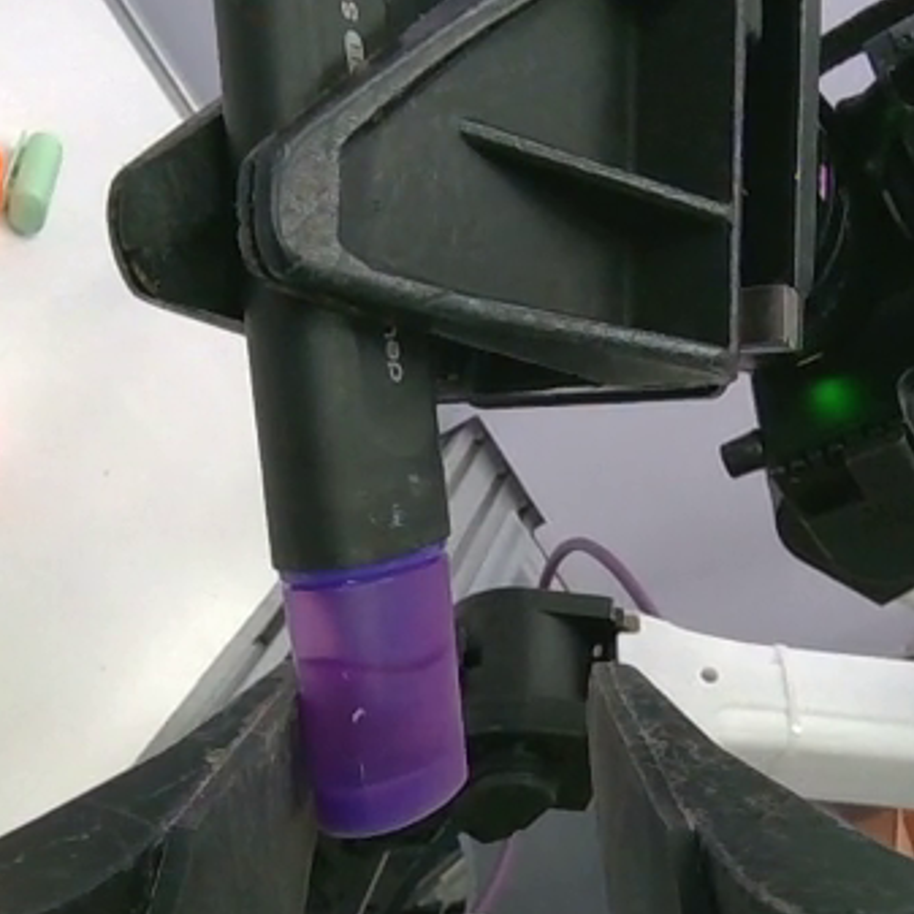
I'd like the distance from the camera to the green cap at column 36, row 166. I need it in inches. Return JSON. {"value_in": 17.1}
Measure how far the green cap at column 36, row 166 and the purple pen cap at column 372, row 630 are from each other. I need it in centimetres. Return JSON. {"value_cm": 39.7}
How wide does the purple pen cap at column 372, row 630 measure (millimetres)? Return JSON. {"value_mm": 20}
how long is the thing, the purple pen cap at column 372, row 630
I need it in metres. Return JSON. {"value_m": 0.032}
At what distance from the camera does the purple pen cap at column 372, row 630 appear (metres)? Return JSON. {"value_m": 0.122}
